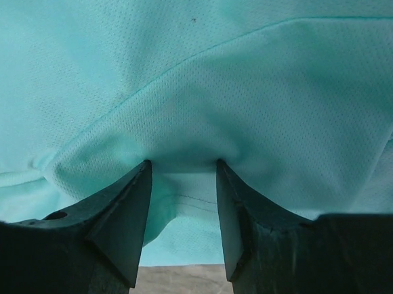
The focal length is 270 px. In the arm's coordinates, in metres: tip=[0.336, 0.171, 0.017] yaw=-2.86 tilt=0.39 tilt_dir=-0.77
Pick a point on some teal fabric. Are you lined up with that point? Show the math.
Teal fabric: at (187, 55)
Where the gripper would land: (183, 164)
Gap right in the picture ~ 0.002 m
Gap up in the picture ~ 0.062 m
Picture right, in the arm's axes = (cos(yaw), sin(yaw)) = (cos(-2.86), sin(-2.86)) = (-0.961, -0.278)
Picture up, in the arm's axes = (-sin(yaw), cos(yaw)) = (0.278, -0.961)
Move = gap right * picture right + gap up * picture up = 0.002 * (-0.961, -0.278) + 0.062 * (0.278, -0.961) = (0.015, -0.060) m
Target = tip + move = (0.336, 0.171) + (0.015, -0.060) = (0.351, 0.111) m
Distance to move = sqrt(0.015**2 + (-0.060)**2) = 0.062 m
Lined up (within 0.02 m)? 0.062 >= 0.02, so no
